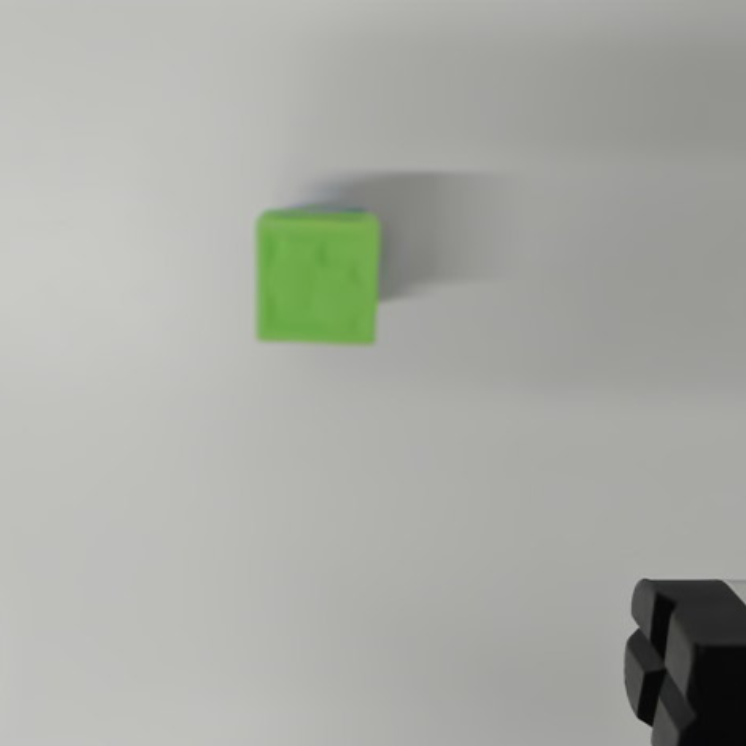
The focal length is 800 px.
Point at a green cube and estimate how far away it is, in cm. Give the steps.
Position in the image: (317, 253)
Edge pixels: (258, 275), (377, 275)
Span in the image = 377 - 258 = 119 px
Actual span ≈ 5.3 cm
Distance = focal length × actual span / span in the image = 800 × 5.3 / 119 = 35.6 cm
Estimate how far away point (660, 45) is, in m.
0.429
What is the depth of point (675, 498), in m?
0.501
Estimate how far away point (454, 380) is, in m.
0.479
